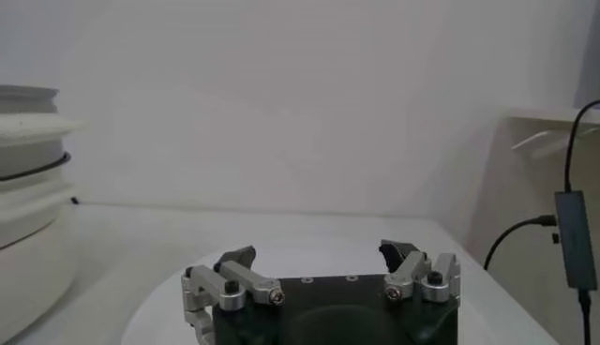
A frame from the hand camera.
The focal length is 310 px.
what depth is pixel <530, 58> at roughly 53.9 cm
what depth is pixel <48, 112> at roughly 30.0 cm
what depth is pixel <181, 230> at roughly 53.4 cm
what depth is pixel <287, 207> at roughly 63.0 cm
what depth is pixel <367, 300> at roughly 14.4 cm
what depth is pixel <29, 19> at roughly 53.9 cm
